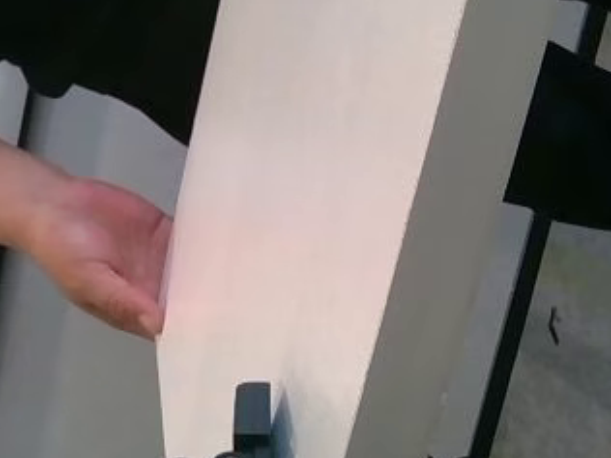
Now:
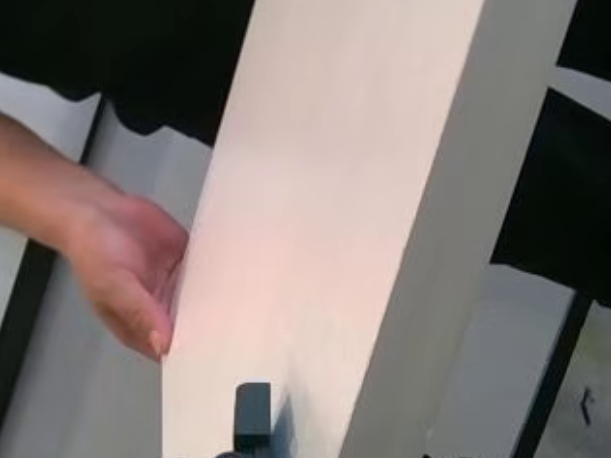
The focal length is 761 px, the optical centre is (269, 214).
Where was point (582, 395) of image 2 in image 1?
[549, 315]
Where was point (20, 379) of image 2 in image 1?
out of view
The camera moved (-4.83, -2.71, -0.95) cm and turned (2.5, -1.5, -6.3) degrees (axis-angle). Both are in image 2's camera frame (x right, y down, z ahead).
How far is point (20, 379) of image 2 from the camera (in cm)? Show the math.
Match in image 1: out of view, so can't triangulate
Depth by eye: about 134.2 cm
